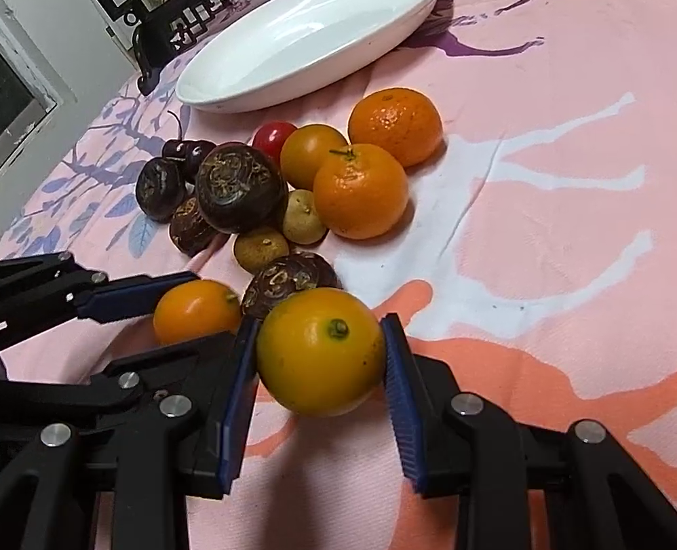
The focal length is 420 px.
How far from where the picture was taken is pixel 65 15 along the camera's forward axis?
997 mm

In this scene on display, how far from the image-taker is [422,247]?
0.17 meters

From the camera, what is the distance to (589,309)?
0.394ft

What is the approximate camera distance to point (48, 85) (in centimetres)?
107.1

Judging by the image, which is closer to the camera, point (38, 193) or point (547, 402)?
point (547, 402)

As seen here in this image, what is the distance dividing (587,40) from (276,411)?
0.857 ft

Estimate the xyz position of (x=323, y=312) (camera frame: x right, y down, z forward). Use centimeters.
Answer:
(-0.4, 0.9, 10.2)

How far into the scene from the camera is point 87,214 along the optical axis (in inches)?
13.35

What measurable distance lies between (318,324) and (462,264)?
0.08 metres

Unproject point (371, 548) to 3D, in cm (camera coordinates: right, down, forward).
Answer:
(1.1, 8.4, 10.8)

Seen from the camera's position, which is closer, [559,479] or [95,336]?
[559,479]

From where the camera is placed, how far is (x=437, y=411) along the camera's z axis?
82mm

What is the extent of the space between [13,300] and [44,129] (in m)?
1.35

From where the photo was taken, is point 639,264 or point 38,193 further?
point 38,193

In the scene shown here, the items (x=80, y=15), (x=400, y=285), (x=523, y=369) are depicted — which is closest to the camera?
(x=523, y=369)

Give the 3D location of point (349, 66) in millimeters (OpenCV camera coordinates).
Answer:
(8, -131, 239)

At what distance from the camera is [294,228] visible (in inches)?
7.31

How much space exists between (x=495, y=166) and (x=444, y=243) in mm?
47

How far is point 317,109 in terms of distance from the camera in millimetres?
263

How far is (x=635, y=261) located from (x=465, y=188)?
0.265 feet

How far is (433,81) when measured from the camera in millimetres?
232

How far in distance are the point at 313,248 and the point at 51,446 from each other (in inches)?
5.68

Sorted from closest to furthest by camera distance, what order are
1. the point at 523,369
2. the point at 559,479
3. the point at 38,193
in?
the point at 559,479
the point at 523,369
the point at 38,193
